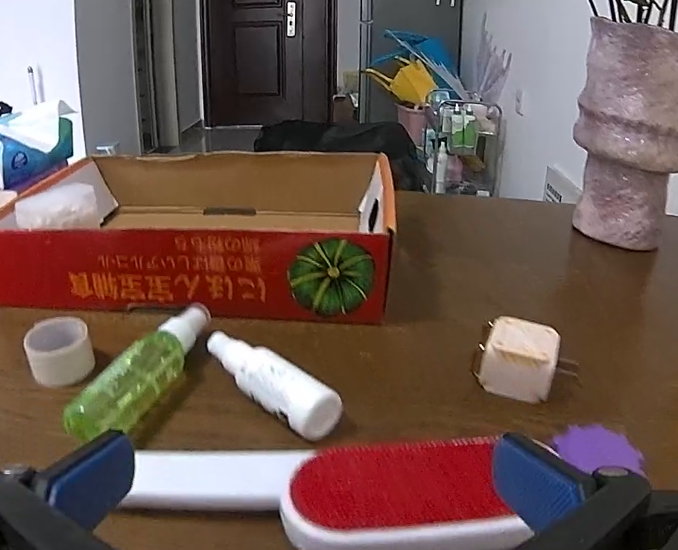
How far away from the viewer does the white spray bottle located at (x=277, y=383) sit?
Its depth is about 29.0 centimeters.
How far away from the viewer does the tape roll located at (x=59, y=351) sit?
Its depth is about 31.1 centimeters.
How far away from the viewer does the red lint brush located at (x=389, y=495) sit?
Its depth is about 21.8 centimeters.
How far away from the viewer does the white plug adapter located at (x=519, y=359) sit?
Its depth is about 31.1 centimeters.
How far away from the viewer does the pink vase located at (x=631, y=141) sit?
Its depth is about 49.4 centimeters.
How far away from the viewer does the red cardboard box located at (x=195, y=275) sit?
Its depth is about 38.2 centimeters.
